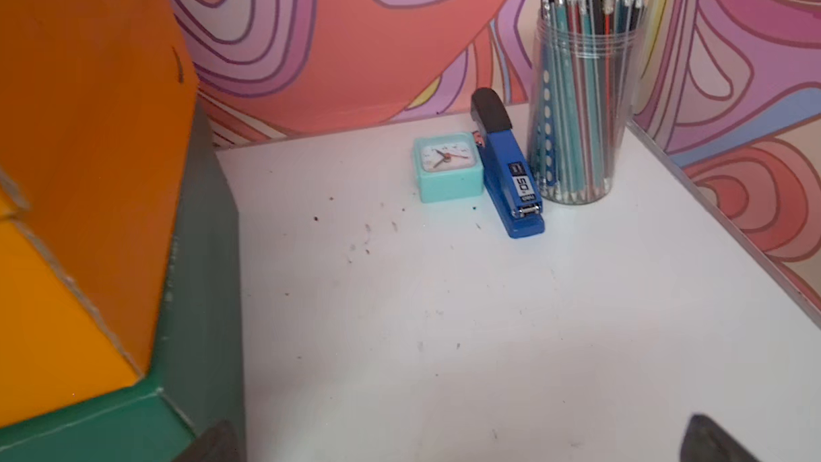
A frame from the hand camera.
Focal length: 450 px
Edge to edge, the pen cup spans 0.082m.
The small teal square clock is roughly 0.064m across.
Lengthwise, the pen cup comes in at around 0.150m.
Between the pen cup and the small teal square clock, the one more in the foreground is the pen cup.
From the lens, the blue stapler is about 0.407m away.
A straight line from the small teal square clock at [448, 163] to the pen cup at [583, 62] would be 0.155m long.
